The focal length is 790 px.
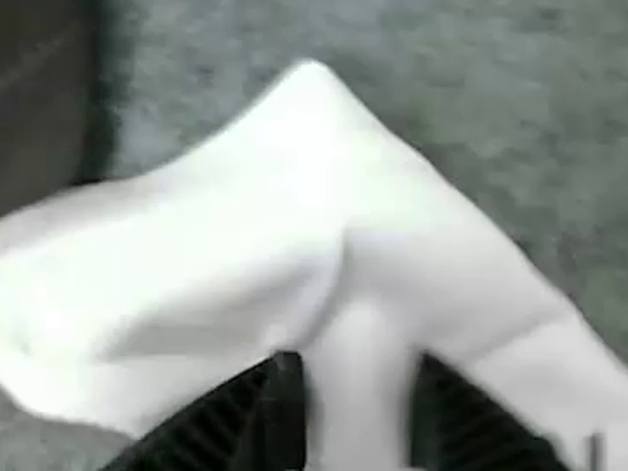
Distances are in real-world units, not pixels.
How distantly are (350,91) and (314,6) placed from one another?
14 millimetres

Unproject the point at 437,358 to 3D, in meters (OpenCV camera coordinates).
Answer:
(0.020, 0.020, 0.126)

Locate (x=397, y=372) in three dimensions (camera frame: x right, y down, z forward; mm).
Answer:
(14, 23, 131)

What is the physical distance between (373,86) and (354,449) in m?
0.06

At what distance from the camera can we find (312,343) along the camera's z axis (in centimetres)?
13.0

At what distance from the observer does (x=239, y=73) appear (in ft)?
0.41

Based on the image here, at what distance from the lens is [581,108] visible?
0.12 m

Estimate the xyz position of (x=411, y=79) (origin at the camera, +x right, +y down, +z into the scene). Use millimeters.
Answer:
(15, -24, 121)

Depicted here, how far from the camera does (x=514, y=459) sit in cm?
10.1

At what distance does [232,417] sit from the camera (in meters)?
0.11

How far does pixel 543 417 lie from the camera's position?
12.8cm

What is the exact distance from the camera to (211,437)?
0.358 feet

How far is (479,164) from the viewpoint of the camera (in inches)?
4.86

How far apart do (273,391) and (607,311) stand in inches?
2.21

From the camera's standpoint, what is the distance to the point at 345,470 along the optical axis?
0.435 feet

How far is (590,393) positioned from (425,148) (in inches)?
1.90
